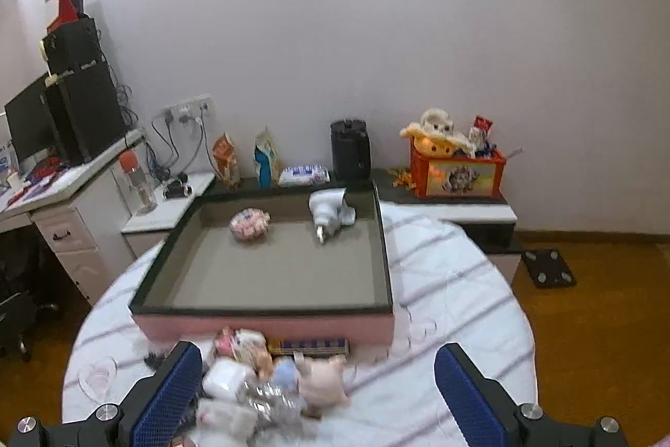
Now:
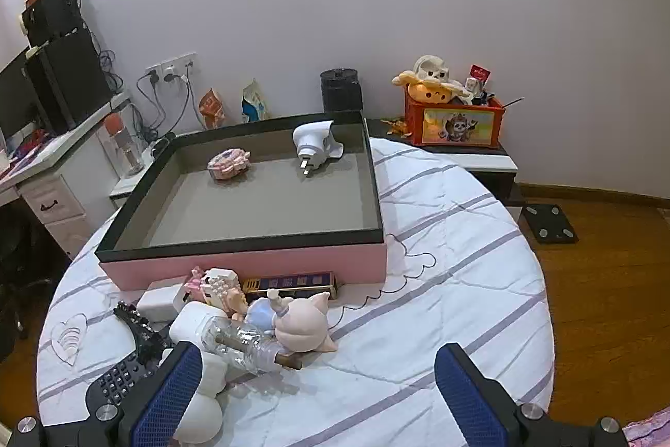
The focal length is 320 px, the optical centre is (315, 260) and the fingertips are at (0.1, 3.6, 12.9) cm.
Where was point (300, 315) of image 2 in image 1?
[320, 374]
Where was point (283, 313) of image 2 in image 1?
[306, 372]
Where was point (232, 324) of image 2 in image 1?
[260, 380]
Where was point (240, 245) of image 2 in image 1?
[265, 310]
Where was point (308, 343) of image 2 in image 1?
[326, 398]
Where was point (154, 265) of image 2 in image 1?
[184, 321]
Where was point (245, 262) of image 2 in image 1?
[270, 326]
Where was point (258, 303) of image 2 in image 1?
[282, 362]
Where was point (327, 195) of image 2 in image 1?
[341, 265]
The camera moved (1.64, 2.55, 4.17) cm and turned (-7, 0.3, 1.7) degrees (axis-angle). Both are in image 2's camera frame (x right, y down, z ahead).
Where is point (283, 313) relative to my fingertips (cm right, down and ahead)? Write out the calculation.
In image 1: (306, 372)
Lens distortion: small
Corrected for the turn = (306, 372) rotated by (7, -0.3, -1.7) degrees = (307, 330)
Parallax in x = 307 - 283 = 24 px
Pixels from centre = 307 - 315 = -8 px
Depth = (focal length × move right - pixels from centre × move ahead) / parallax = (320 × 1.64 - (-8) × 4.17) / 24 = (524.8 - (-33.36)) / 24 = 558.16 / 24 = 23.3 cm
Right of the camera = (x - centre x) × depth / focal length = (283 - 315) × 23.3 / 320 = -2.3 cm
Down from the camera = (y - centre y) × depth / focal length = (313 - 260) × 23.3 / 320 = 3.9 cm
From the fingertips = (right, down, depth) - fingertips = (-2.3, 3.9, 23.3) - (0.1, 3.6, 12.9) = (-2.4, 0.3, 10.4) cm
Would the fingertips close on that exact spot? no
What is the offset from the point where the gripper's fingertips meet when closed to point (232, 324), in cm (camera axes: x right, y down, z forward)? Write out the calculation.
In image 1: (260, 380)
Lens distortion: small
Corrected for the turn = (260, 380) rotated by (7, -0.3, -1.7) degrees = (263, 339)
Parallax in x = 263 - 232 = 31 px
Pixels from centre = 263 - 315 = -52 px
Depth = (focal length × move right - pixels from centre × move ahead) / parallax = (320 × 1.64 - (-52) × 4.17) / 31 = (524.8 - (-216.84)) / 31 = 741.64 / 31 = 23.9 cm
Right of the camera ≈ -6.5 cm
Down from the camera ≈ 4.9 cm
From the fingertips = (right, down, depth) - fingertips = (-6.5, 4.9, 23.9) - (0.1, 3.6, 12.9) = (-6.6, 1.3, 11.0) cm
Would the fingertips close on that exact spot? no
